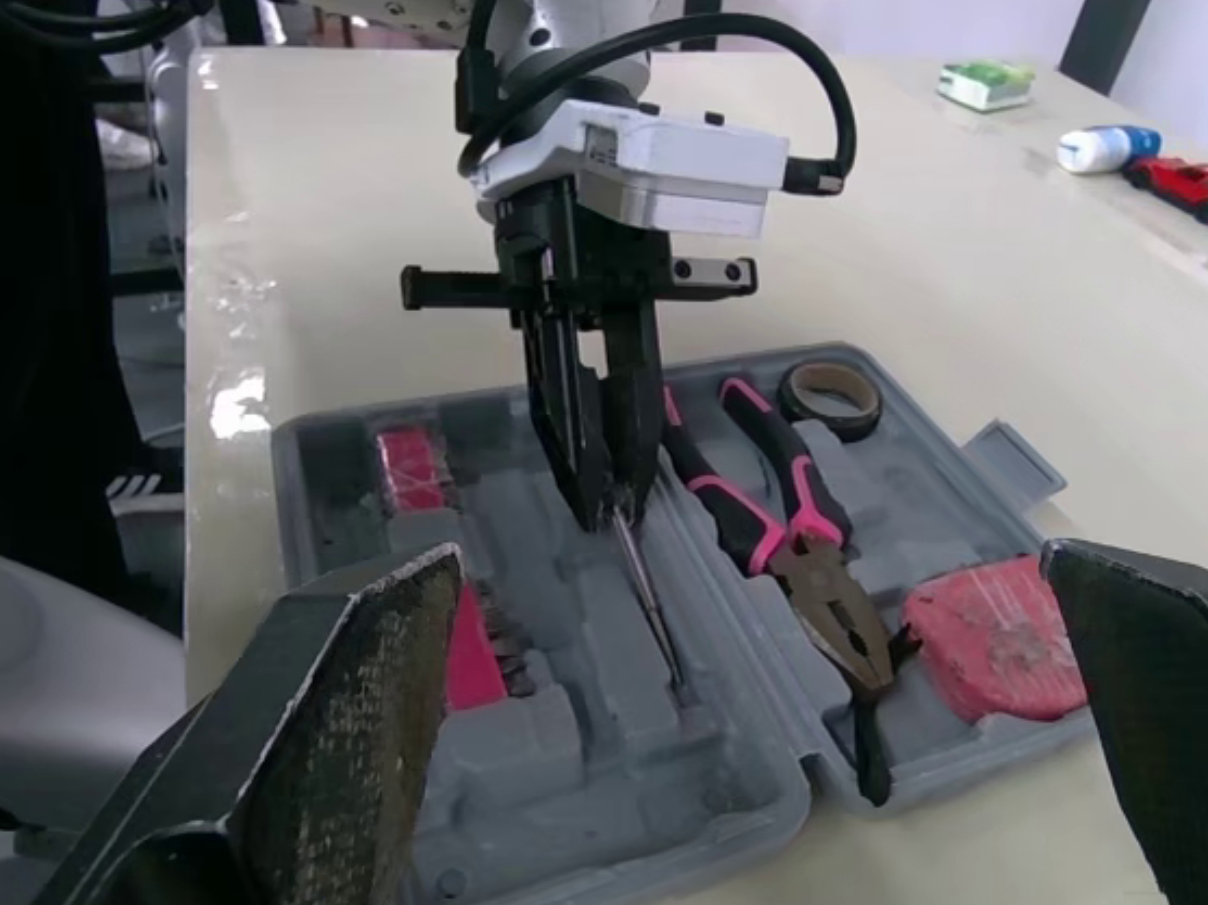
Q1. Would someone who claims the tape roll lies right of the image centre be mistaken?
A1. no

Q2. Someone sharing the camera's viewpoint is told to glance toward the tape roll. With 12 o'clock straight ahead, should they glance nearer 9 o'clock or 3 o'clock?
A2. 3 o'clock

